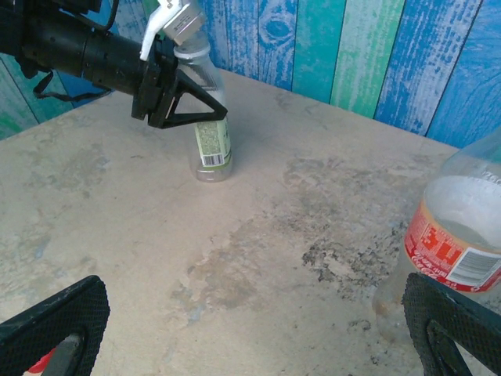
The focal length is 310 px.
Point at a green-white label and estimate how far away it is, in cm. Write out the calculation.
Location: (213, 137)
Edge pixels: (198, 147), (229, 142)
Size in the image = sqrt((229 - 198)**2 + (147 - 142)**2) = 31 px
True size ~ 4.3 cm
Distance from the camera = focal length * true size / size in the image = 310 * 4.3 / 31 = 43.0 cm
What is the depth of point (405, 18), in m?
0.46
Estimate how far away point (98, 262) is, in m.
0.36
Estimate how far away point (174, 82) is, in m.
0.31
